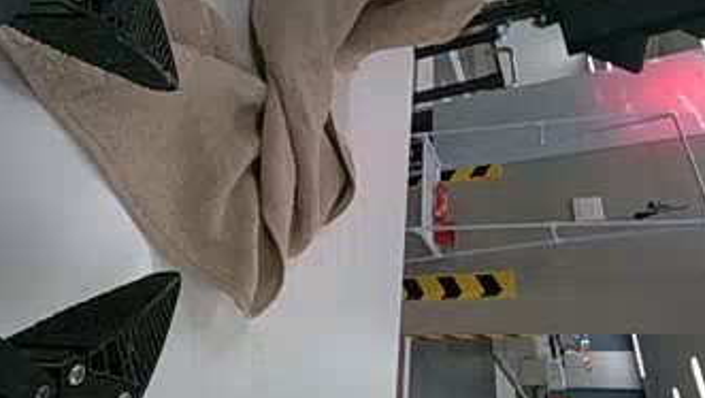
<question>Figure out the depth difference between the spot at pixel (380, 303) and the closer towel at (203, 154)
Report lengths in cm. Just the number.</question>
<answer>30</answer>
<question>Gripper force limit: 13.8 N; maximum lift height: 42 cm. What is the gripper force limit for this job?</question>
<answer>The gripper force limit is 13.8 N.</answer>
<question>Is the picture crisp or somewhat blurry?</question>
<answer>The picture is somewhat blurry and low in detail.</answer>
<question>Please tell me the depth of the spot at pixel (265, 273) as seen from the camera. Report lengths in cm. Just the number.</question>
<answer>33</answer>
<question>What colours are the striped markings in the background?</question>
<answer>Yellow and black</answer>
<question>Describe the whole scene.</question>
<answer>A brown cloth lies crumpled on a white surface, with two black gripper fingers reaching in from the left. The view is turned sideways, and an indoor space with grey surfaces, a pale metal frame and striped markings shows on the right.</answer>
